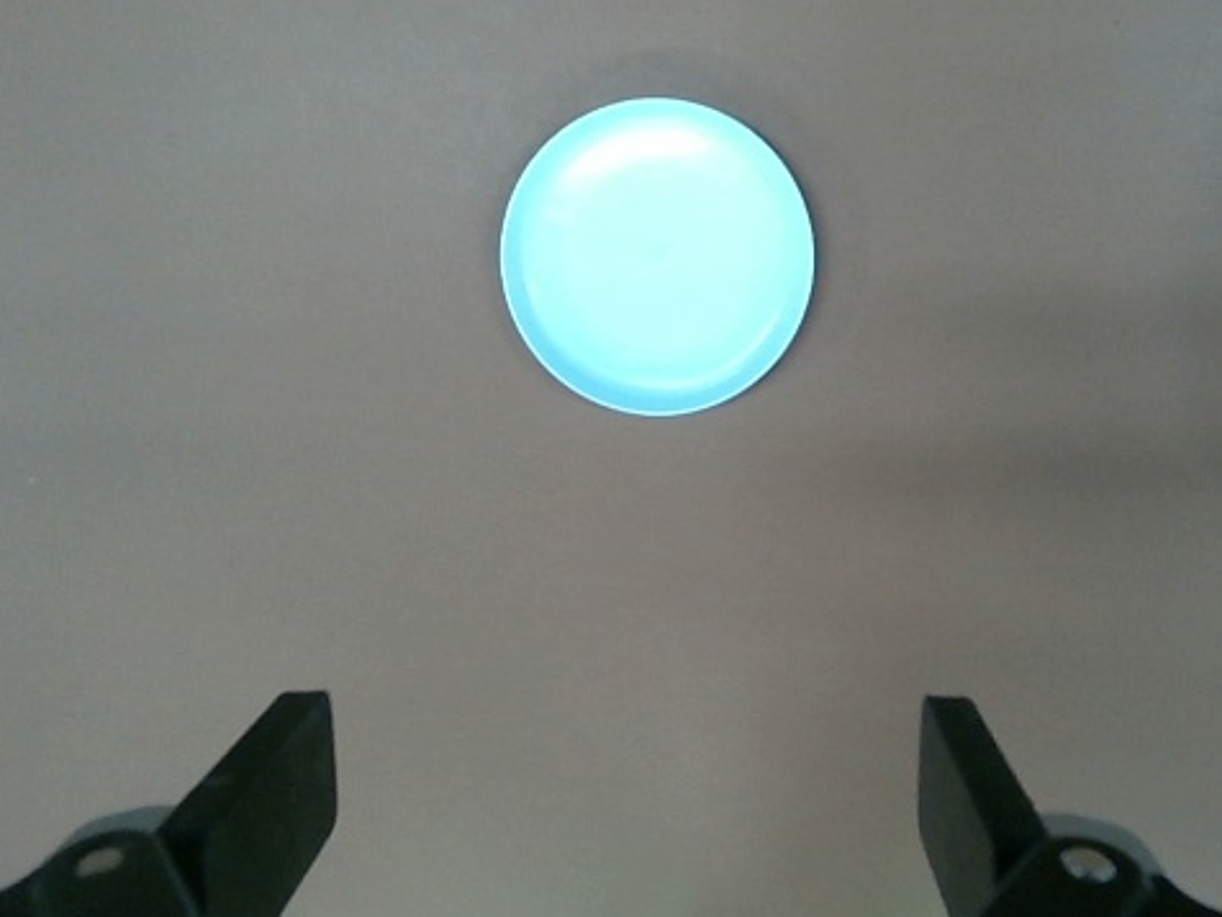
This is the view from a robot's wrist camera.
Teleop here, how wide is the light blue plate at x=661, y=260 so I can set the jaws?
18.4 cm

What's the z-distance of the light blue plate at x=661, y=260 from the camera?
59.7 cm

